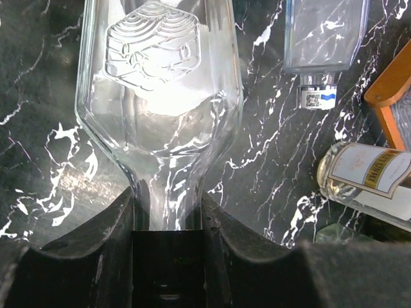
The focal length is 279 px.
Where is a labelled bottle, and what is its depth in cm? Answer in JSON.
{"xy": [383, 186], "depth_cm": 30.9}
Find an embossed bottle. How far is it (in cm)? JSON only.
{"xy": [162, 96], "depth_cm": 10.1}
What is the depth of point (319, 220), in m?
0.419
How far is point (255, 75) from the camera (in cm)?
31.5
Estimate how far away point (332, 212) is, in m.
0.428
